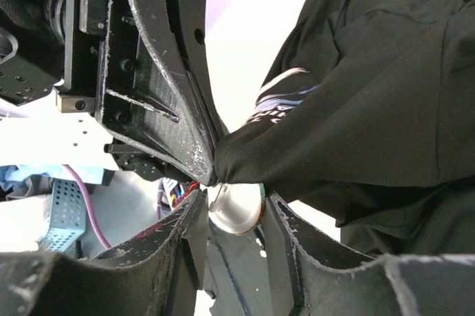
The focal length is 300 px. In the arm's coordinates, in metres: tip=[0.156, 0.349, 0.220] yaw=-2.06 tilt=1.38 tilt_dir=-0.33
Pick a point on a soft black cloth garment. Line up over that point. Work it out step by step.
Soft black cloth garment: pixel (441, 68)
Spot straight below the gripper: (234, 194)
Offset right in the image: about 0.101 m
Offset up in the image: about 0.090 m
Image right, in the arm's axes = (cos(yaw), sin(yaw)) = (cos(-2.06), sin(-2.06)) = (-0.470, -0.883)
Image up, in the arm's axes = (-sin(yaw), cos(yaw)) = (0.883, -0.470)
Move = offset right * image right + offset up * image up = 0.101 * (-0.470, -0.883) + 0.090 * (0.883, -0.470) = (0.032, -0.131) m
Target = tip + move = (0.156, 0.349) + (0.032, -0.131) = (0.188, 0.218) m
Distance to move = sqrt(0.032^2 + (-0.131)^2) = 0.135 m
Lined up to begin with (within 0.02 m)? 0.135 >= 0.02, so no
